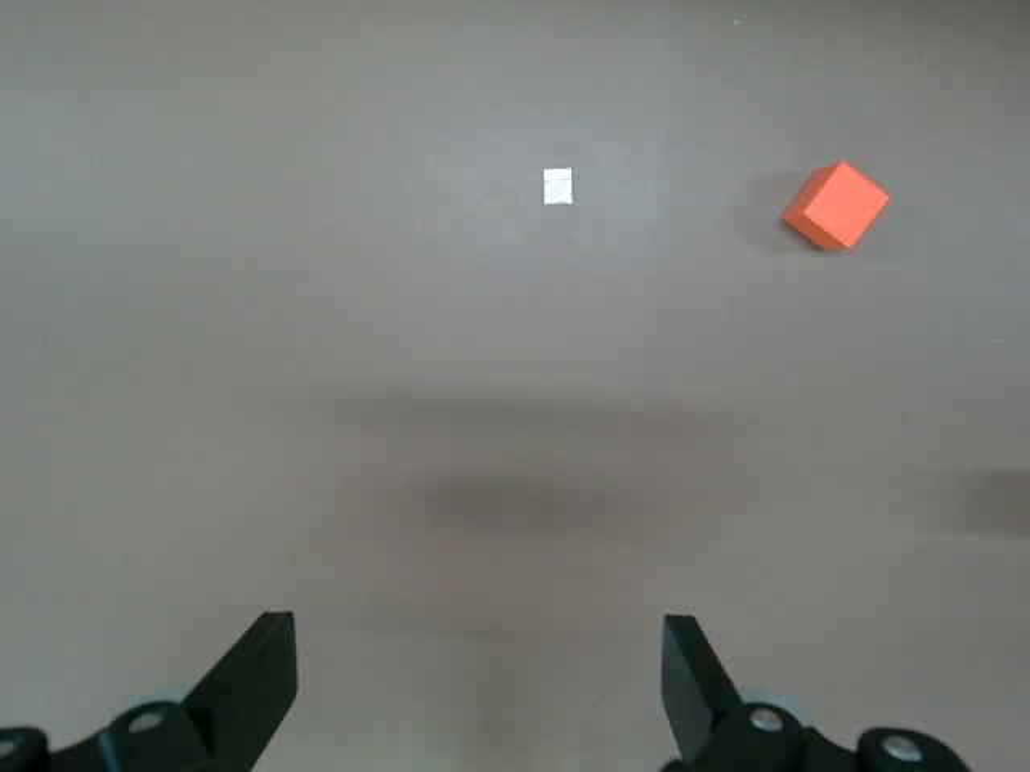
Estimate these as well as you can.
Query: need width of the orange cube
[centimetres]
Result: Close to 6.1 cm.
